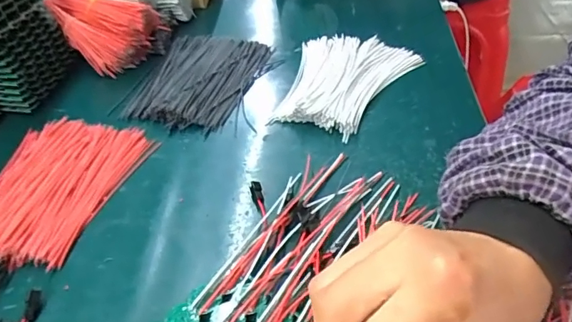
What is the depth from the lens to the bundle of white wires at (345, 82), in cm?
47.6
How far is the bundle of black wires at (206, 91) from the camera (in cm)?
50.5
